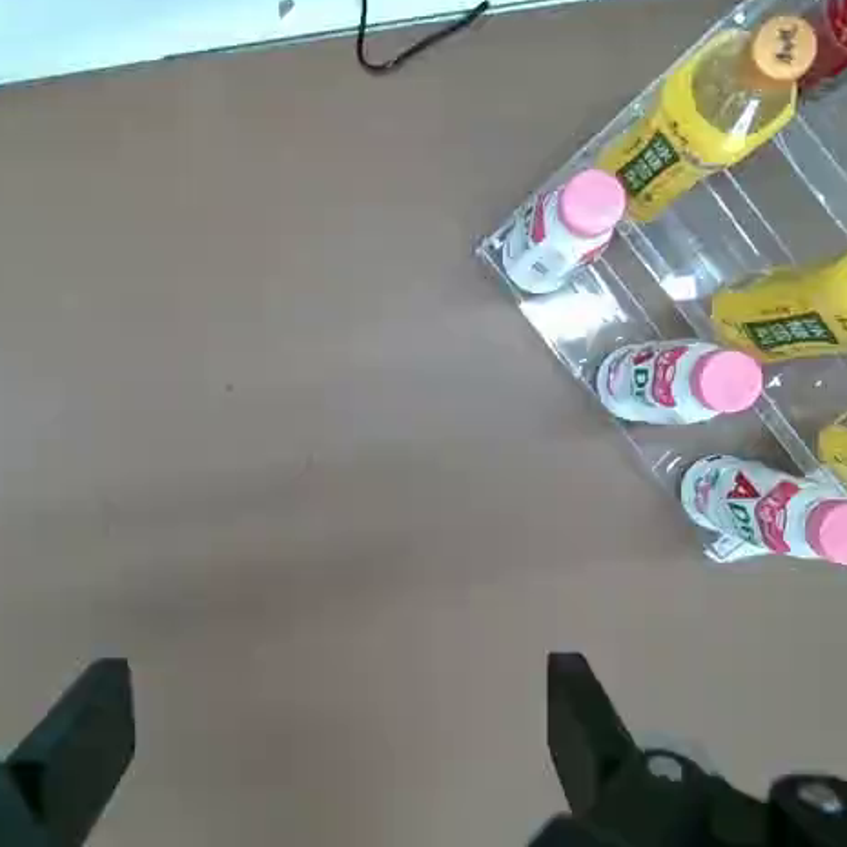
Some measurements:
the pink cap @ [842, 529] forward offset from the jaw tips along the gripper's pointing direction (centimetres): 27.2
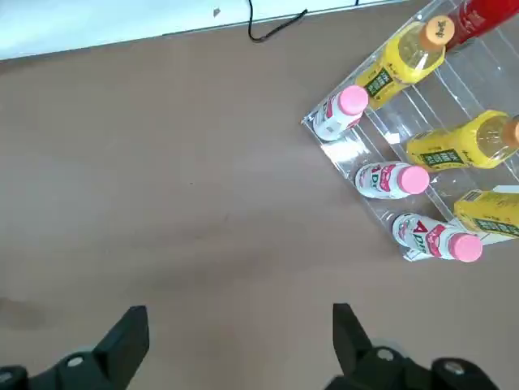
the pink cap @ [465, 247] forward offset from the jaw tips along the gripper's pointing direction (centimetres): 27.1
